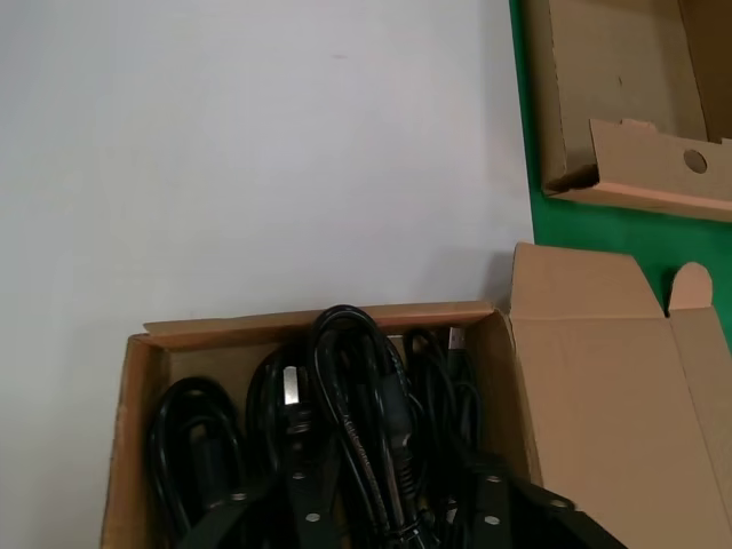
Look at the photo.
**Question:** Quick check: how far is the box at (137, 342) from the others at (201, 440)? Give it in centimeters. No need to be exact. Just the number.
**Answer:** 6

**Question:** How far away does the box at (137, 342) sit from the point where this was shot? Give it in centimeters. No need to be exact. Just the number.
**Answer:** 21

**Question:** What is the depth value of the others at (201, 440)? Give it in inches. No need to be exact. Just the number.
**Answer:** 9

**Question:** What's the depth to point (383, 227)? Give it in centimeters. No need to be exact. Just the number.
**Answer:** 30

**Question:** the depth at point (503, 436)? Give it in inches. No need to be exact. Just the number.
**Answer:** 10

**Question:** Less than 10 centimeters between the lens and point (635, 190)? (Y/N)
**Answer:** N

